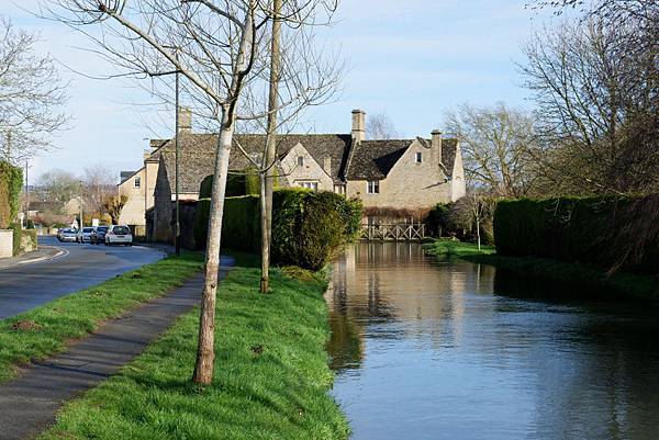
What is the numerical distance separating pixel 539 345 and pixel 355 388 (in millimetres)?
5983

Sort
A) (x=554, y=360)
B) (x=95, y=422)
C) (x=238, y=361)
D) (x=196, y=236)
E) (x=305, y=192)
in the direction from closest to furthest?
(x=95, y=422), (x=238, y=361), (x=554, y=360), (x=305, y=192), (x=196, y=236)

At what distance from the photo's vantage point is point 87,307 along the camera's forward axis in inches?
656

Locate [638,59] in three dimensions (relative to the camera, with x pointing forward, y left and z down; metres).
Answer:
(21.55, -7.23, -3.75)

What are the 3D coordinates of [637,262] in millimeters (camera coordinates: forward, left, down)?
(30016, -10034, 1395)

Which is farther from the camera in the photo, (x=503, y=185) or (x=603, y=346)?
(x=503, y=185)

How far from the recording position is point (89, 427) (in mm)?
8117

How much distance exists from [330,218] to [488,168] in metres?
48.1

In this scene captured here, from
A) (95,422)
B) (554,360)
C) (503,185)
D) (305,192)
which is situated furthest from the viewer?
(503,185)

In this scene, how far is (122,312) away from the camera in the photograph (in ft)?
56.0

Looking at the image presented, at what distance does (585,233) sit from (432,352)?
20.6 meters

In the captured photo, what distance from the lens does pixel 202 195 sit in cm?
5422

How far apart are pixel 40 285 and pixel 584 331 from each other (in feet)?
45.3

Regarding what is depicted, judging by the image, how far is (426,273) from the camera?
38.5 m

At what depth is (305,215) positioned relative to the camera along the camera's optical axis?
2988cm

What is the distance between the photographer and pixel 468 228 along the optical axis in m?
70.6

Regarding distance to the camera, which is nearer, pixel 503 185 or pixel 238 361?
pixel 238 361

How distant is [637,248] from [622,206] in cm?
276

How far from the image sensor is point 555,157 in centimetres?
4047

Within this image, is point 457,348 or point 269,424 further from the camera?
point 457,348

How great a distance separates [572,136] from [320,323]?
22375 mm

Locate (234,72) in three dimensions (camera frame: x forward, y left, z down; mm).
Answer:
(9914, 1022, -1583)

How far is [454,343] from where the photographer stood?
61.3 ft
